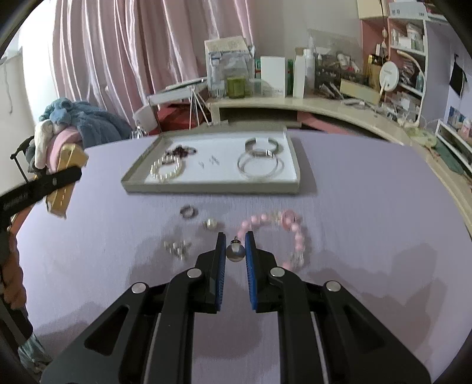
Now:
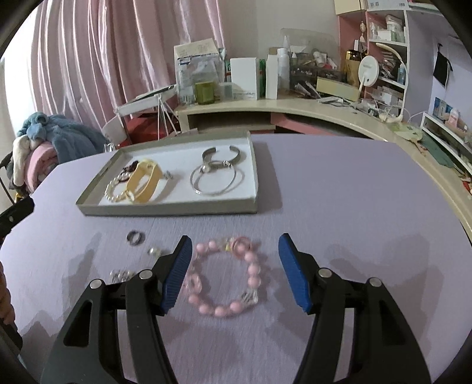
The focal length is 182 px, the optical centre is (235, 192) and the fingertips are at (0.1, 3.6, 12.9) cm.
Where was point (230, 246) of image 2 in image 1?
[279, 218]
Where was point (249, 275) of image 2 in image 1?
[295, 242]
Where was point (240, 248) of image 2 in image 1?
[288, 220]
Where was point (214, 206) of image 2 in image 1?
[261, 187]
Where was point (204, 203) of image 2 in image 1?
[252, 184]
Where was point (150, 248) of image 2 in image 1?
[207, 220]
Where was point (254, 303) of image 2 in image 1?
[300, 264]
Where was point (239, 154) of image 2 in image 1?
[278, 146]
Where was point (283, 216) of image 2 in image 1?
[320, 200]
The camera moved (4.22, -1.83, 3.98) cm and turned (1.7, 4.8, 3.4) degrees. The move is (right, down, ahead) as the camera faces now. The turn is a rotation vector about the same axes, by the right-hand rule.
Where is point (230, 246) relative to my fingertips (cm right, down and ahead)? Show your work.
Same point in image 1: (279, 218)
Lens distortion: small
Corrected for the turn = (279, 218) rotated by (-1.7, -4.8, -3.4) degrees = (265, 221)
Parallax in x = 265 − 230 = 35 px
Pixels from centre = 265 − 235 = 30 px
Depth = (focal length × move right − pixels from centre × move ahead) ÷ parallax = (182 × 4.22 − 30 × 3.98) ÷ 35 = (768.04 − 119.4) ÷ 35 = 648.64 ÷ 35 = 18.5 cm
Right of the camera ≈ -0.5 cm
Down from the camera ≈ 5.7 cm
From the fingertips = (right, down, depth) − fingertips = (-0.5, 5.7, 18.5) − (0.1, 3.6, 12.9) = (-0.6, 2.1, 5.6) cm
Between the fingers? no
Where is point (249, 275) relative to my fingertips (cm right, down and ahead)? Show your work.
Same point in image 1: (295, 242)
Lens distortion: too large to triangulate
Estimated depth ≈ 15.8 cm
Right of the camera ≈ 1.3 cm
Down from the camera ≈ 7.8 cm
From the fingertips = (right, down, depth) − fingertips = (1.3, 7.8, 15.8) − (0.1, 3.6, 12.9) = (1.2, 4.2, 2.9) cm
Between the fingers? no
